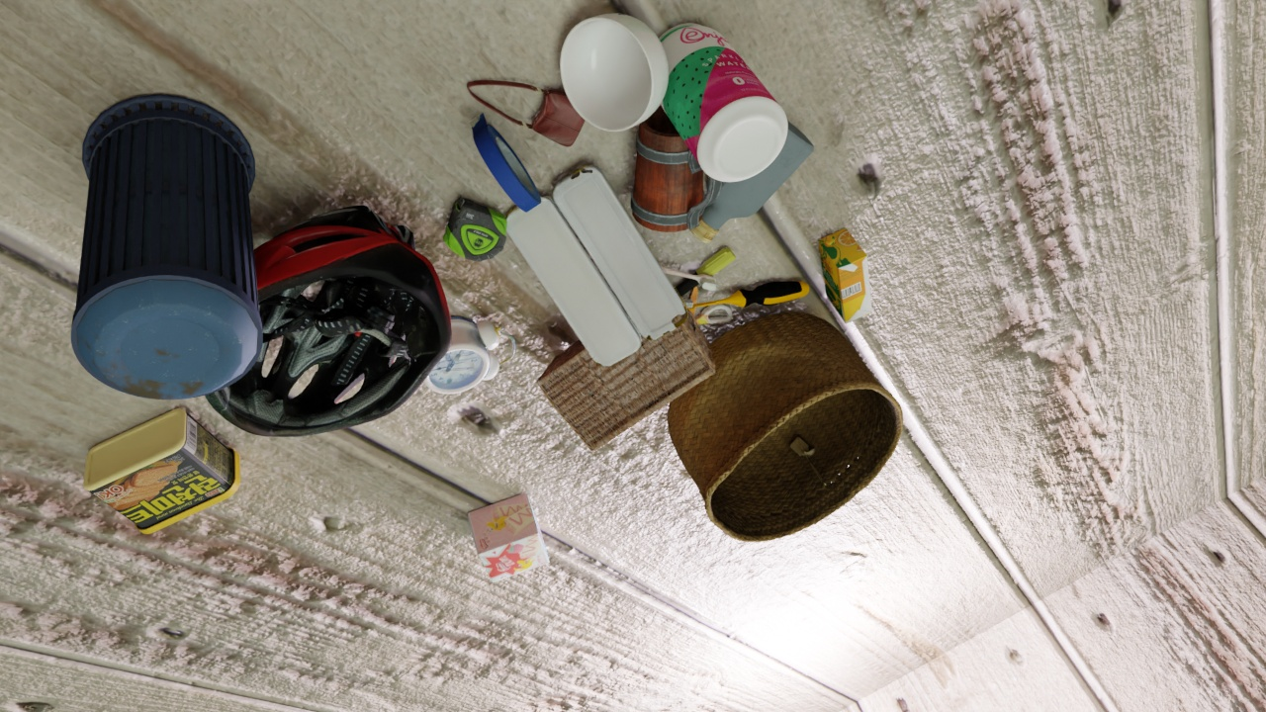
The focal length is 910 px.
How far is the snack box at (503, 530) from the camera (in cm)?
137.1
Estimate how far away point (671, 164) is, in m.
0.912
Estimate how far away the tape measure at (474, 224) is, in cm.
96.8
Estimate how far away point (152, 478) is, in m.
1.010
